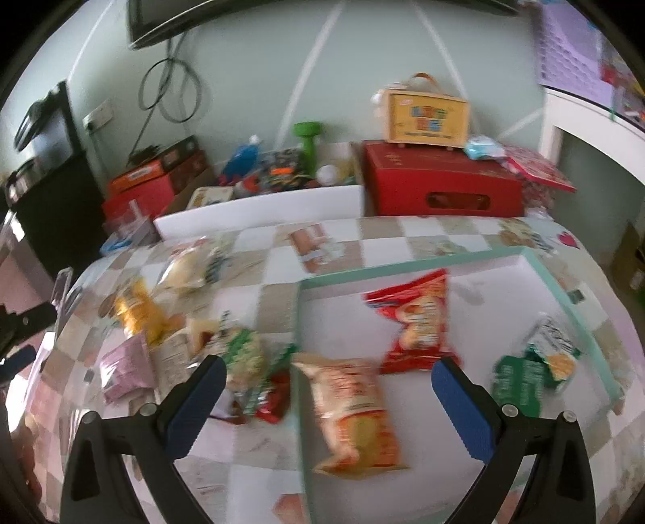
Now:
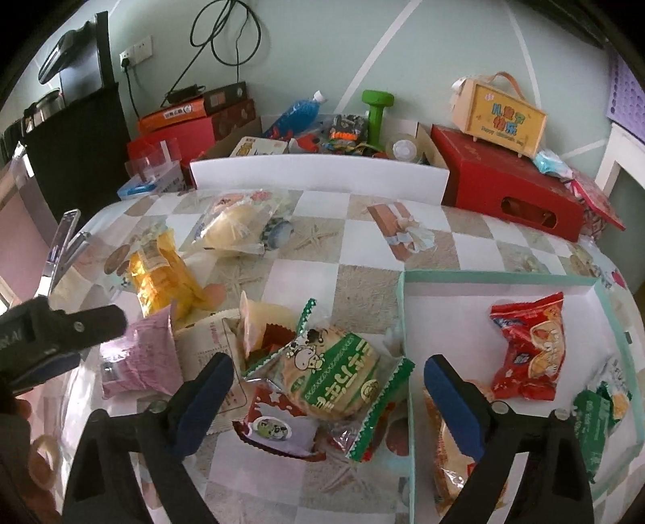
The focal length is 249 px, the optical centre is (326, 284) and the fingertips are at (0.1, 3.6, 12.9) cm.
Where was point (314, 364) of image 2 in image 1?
[221, 350]
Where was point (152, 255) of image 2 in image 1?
[130, 297]
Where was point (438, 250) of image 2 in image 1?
[346, 257]
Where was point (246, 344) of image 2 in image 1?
[191, 347]
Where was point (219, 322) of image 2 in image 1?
[176, 337]
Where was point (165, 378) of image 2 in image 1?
[143, 375]
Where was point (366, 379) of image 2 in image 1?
[252, 356]
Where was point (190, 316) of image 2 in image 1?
[162, 338]
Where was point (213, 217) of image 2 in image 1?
[169, 264]
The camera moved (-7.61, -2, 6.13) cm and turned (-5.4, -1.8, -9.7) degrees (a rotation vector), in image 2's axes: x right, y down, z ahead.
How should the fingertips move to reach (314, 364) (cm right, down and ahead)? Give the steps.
In image 1: (221, 350)
Lens distortion: too large to triangulate
Estimated depth ≈ 12.3 cm
Right of the camera = (x - centre x) * depth / focal length = (314 - 326) * 12.3 / 249 = -0.6 cm
Down from the camera = (y - centre y) * depth / focal length = (364 - 284) * 12.3 / 249 = 4.0 cm
From the fingertips = (right, down, depth) - fingertips = (-0.6, 4.0, 12.3) - (0.1, 3.6, 12.9) = (-0.7, 0.4, -0.6) cm
Would closing now pinch that exact spot? yes
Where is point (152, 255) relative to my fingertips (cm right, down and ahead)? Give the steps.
In image 1: (130, 297)
Lens distortion: large, but it mostly cancels out here
With the camera's turn undone = (130, 297) rotated by (5.4, 1.8, 9.7) degrees = (144, 242)
Disparity in y = 242 - 255 = -13 px
Pixels from centre = 242 - 284 = -42 px
Depth = (focal length * move down - pixels from centre * move ahead) / disparity = (249 * (-2) - (-42) * 6.13) / (-13) = (-498 - (-257.46)) / (-13) = -240.54 / (-13) = 18.5 cm
Right of the camera ≈ -15.8 cm
Down from the camera ≈ -2.7 cm
From the fingertips = (right, down, depth) - fingertips = (-15.8, -2.7, 18.5) - (0.1, 3.6, 12.9) = (-15.9, -6.3, 5.6) cm
Would closing now pinch that exact spot? no
